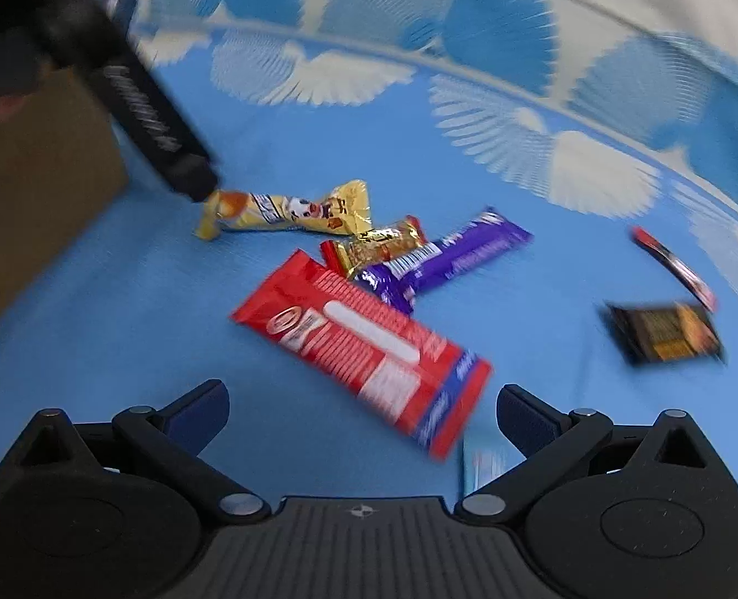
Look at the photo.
From where this photo was taken, how far away is the surface at <189, 303>, in m? Reply in plain English.
=> Around 0.234 metres.
I want to know how far the surface at <663, 134> is from the camera. Measure in m. Reply in plain English.
=> Estimated at 0.345 metres.
Relative to the surface at <398, 303>, how far back does the surface at <292, 55> sit, in m? Reply in plain English.
=> Close to 0.201 metres.
Are the camera and the surface at <669, 226> separated by more than 0.19 metres?
=> yes
How far would I have to move to get from the surface at <663, 134> to the surface at <669, 226> in a straight line, in m? Reply in plain English.
=> The distance is about 0.116 metres.
Judging from the image, how far is the surface at <189, 303> from the surface at <386, 522>, in m? Reply in plain English.
=> It comes to 0.213 metres.
